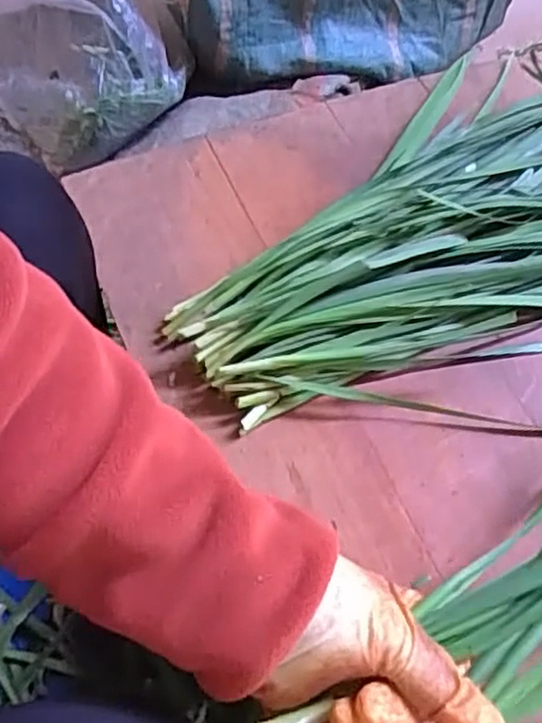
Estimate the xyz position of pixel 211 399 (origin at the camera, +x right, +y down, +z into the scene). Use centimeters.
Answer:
(-3.7, 2.3, 45.5)

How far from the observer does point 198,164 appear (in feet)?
1.758

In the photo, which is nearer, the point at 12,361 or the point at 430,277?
the point at 12,361

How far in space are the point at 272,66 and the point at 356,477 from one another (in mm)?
723

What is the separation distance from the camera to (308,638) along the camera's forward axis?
0.303 m

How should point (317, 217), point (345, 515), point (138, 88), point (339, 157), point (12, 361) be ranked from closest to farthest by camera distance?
point (12, 361), point (345, 515), point (317, 217), point (339, 157), point (138, 88)

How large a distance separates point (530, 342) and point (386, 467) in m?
0.144

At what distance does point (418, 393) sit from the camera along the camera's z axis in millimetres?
463

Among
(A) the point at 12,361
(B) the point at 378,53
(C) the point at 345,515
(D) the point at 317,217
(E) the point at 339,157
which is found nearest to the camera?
(A) the point at 12,361

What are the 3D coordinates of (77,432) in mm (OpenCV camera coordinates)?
(-78, 28, 289)

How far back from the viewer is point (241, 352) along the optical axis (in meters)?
0.441

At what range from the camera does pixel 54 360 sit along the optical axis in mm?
297

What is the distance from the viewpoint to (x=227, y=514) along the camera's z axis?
302 mm

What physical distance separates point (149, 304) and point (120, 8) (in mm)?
499

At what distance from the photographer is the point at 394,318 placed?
451 mm

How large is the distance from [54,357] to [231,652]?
139mm

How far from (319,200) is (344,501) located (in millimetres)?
226

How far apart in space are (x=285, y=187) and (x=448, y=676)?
13.81 inches

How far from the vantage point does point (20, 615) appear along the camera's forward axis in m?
0.584

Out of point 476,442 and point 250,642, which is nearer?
point 250,642

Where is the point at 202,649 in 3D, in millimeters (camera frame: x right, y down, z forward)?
(-27, 115, 293)

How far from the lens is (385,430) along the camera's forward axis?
452 millimetres

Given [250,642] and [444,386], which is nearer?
[250,642]
